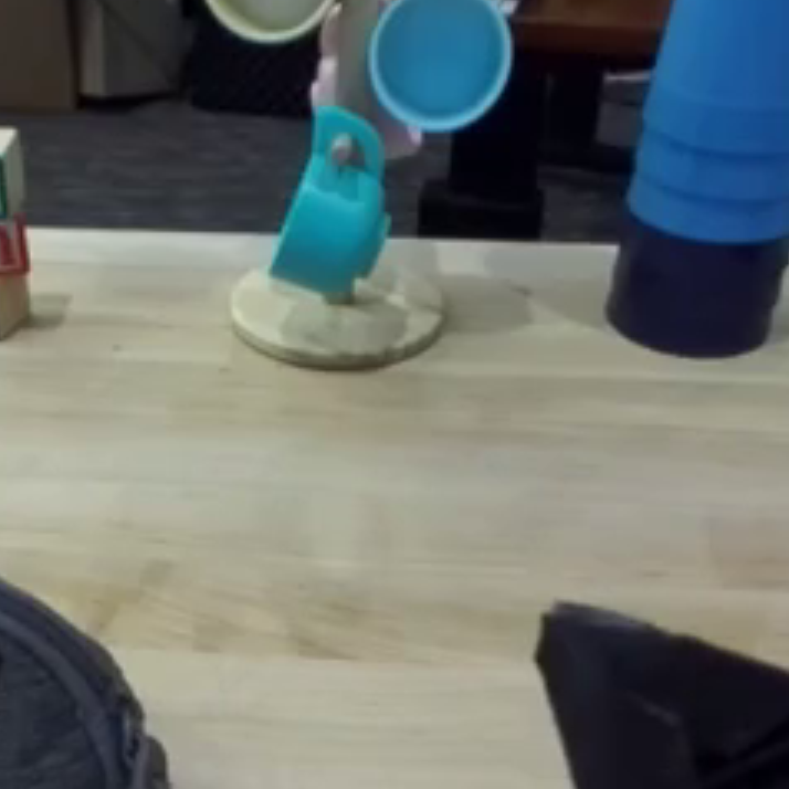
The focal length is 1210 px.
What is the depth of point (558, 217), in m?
2.45
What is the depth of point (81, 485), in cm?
47.6
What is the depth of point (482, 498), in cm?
46.7
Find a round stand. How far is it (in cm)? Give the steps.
Location: (353, 336)
Edge pixels: (234, 323), (443, 312)
Apparent span = √((443 - 234)² + (323 - 312)²) = 209 px
Actual span ≈ 9.7 cm
Distance = focal length × actual span / apparent span = 1210 × 9.7 / 209 = 56.2 cm
